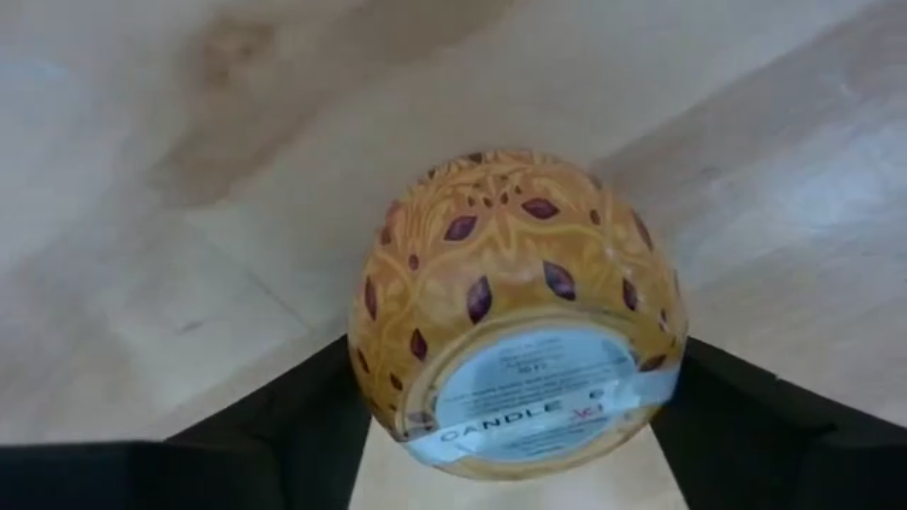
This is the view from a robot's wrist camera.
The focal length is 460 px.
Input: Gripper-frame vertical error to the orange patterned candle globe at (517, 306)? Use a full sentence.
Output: The vertical component of the orange patterned candle globe at (517, 306)'s offset from the gripper axis, in the wrist image, is 2.6cm up.
